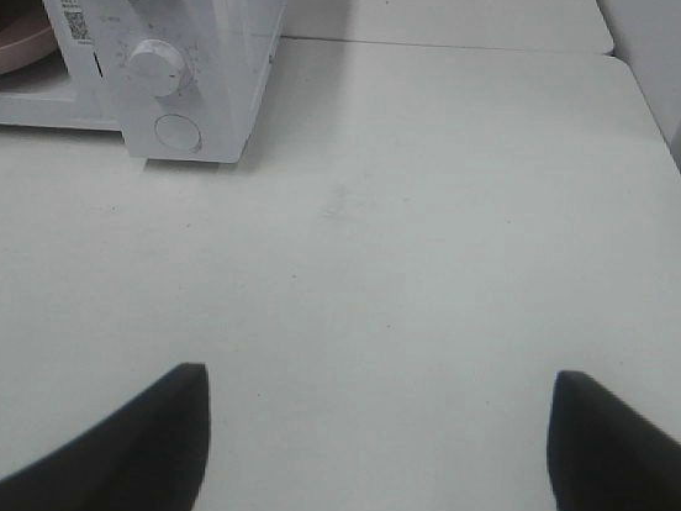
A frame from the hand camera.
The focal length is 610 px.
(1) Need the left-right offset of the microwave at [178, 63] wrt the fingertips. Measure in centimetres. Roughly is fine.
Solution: 14 cm to the left to line up with the microwave at [178, 63].
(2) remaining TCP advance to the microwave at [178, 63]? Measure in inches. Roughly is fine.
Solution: The microwave at [178, 63]: 14 in.
